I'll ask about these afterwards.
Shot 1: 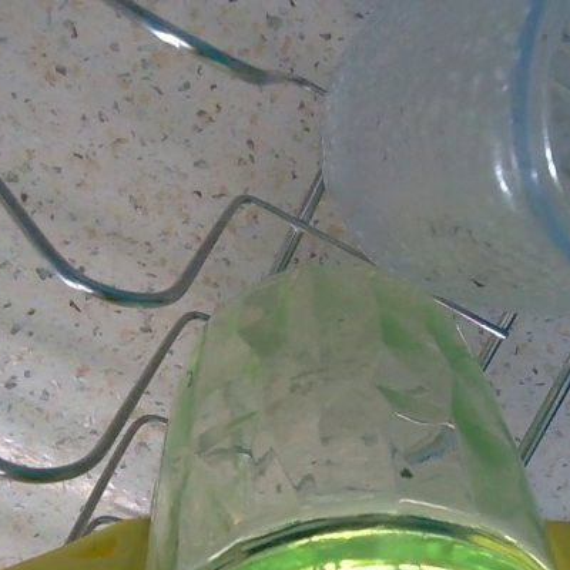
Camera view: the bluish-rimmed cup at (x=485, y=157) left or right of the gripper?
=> right
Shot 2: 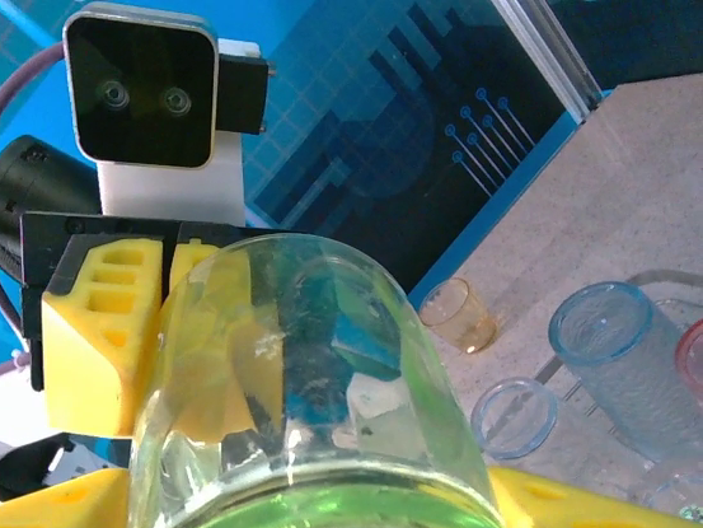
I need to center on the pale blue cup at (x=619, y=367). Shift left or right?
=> right
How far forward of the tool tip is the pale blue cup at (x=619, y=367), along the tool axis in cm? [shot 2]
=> 19.5 centimetres
